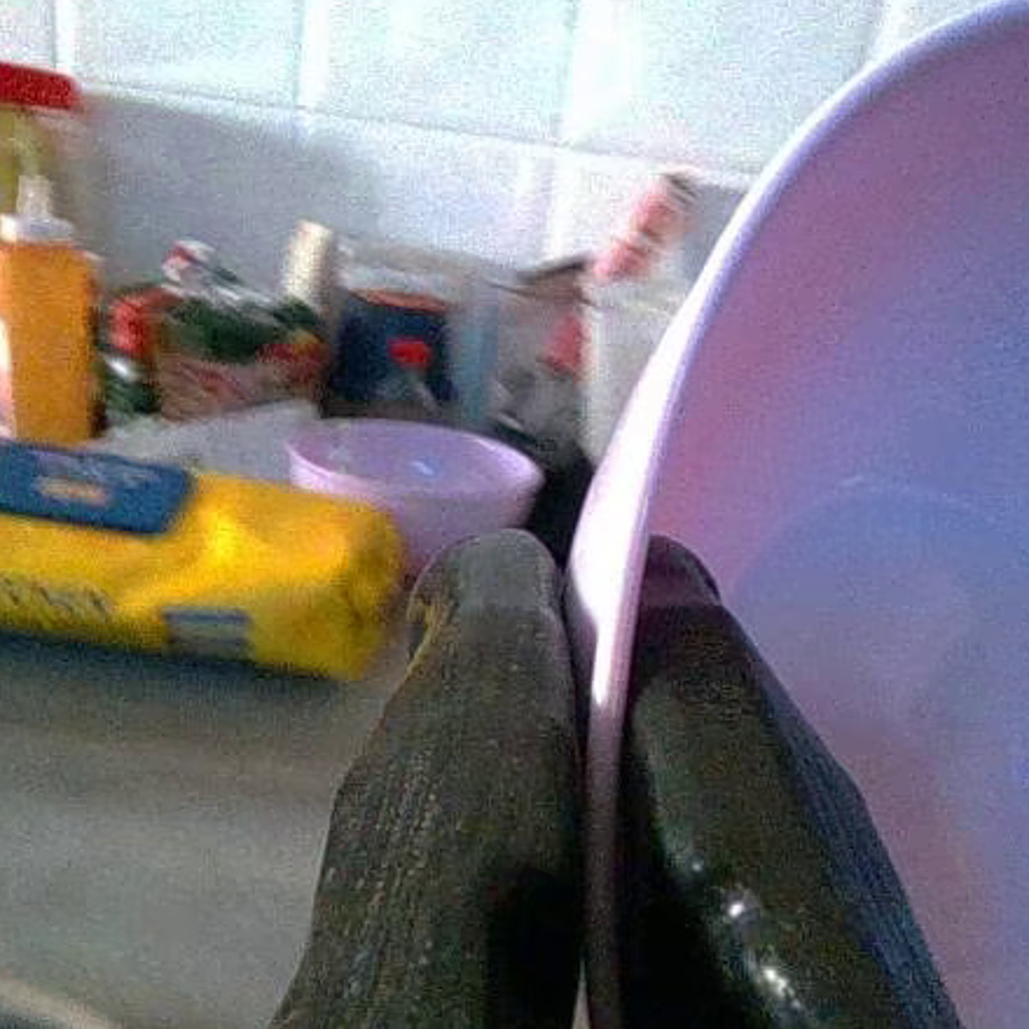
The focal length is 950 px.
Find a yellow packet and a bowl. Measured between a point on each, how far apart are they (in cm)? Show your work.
Yellow packet: pixel (270, 576), depth: about 35.8 cm
Bowl: pixel (438, 459), depth: about 53.9 cm
Gap in the image plane: about 8.1 cm
Depth gap = 53.9 - 35.8 = 18.1 cm
Distance = sqrt(gap in the image plane^2 + depth gap^2) = sqrt(8.1^2 + 18.1^2) = 19.8 cm
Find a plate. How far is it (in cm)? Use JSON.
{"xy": [971, 658], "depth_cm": 14.0}
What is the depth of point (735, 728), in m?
0.064
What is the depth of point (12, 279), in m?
0.486
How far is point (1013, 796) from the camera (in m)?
0.141
